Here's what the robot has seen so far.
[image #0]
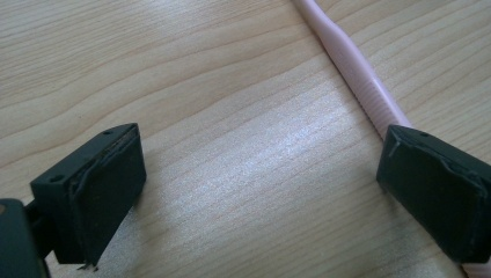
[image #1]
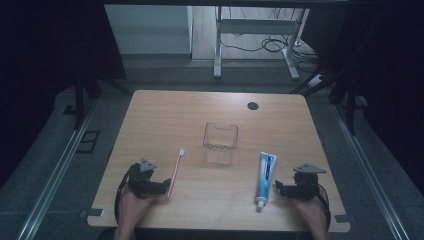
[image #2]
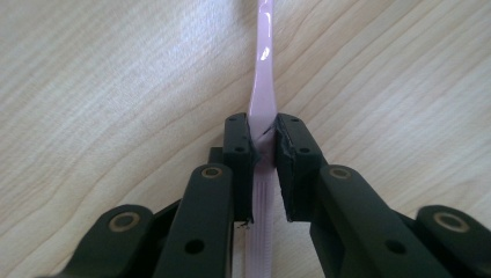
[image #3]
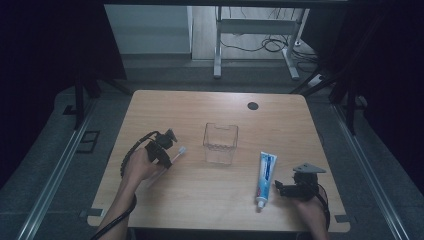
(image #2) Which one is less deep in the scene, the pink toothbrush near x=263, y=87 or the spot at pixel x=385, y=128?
the pink toothbrush near x=263, y=87

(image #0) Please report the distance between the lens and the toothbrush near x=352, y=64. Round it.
about 12 cm

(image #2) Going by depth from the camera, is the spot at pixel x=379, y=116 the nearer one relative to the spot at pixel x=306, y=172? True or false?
false

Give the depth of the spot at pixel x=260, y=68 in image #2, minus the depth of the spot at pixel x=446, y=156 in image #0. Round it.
5 cm

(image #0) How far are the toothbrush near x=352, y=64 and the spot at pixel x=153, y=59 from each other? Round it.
about 9 cm

